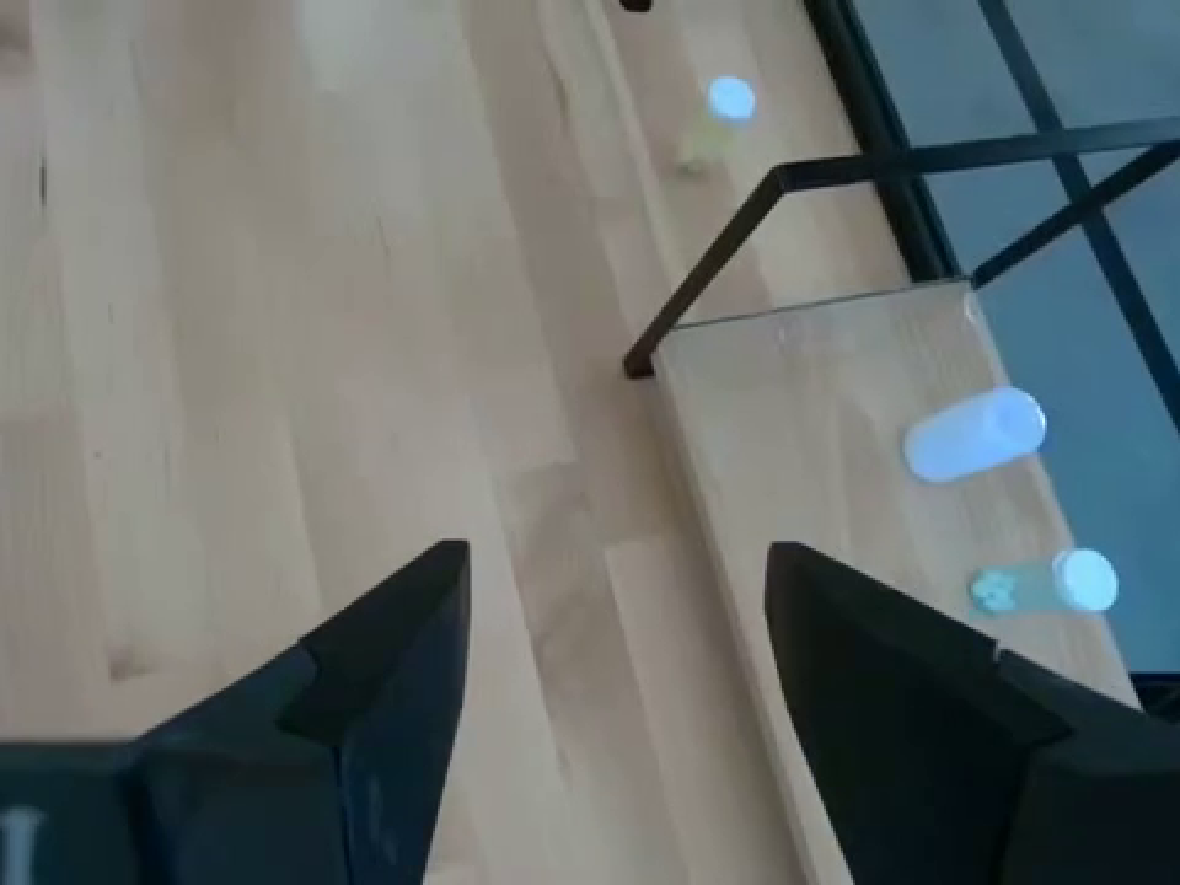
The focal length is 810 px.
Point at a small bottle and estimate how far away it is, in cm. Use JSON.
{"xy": [1068, 581], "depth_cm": 34.1}
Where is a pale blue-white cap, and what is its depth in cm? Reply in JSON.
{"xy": [728, 94], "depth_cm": 43.1}
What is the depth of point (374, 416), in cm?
40.7
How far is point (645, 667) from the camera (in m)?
0.400
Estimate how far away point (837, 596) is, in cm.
8.7
